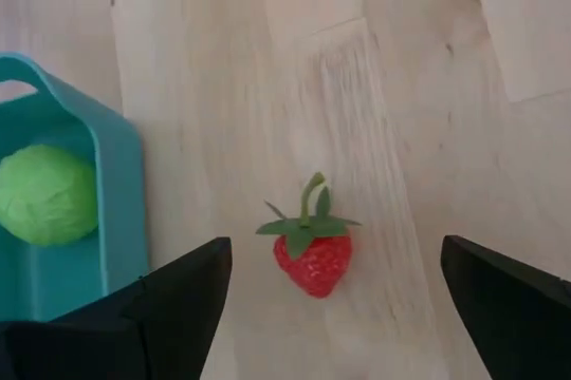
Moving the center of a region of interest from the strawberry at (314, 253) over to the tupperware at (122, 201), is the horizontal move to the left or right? left
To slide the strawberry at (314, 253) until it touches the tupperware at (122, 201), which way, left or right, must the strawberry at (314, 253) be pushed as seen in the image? left
